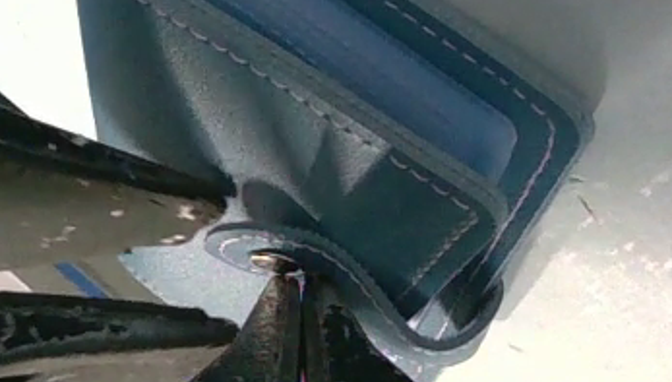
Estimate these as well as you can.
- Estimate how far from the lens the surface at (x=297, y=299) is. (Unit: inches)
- 5.0 in from the camera.
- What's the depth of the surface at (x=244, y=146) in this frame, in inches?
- Somewhere near 4.9 in.
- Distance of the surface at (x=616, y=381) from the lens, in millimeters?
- 137 mm from the camera.
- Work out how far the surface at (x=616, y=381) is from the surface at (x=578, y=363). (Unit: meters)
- Roughly 0.007 m.
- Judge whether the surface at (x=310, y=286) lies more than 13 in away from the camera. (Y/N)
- N
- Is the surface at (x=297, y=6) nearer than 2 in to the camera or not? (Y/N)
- N
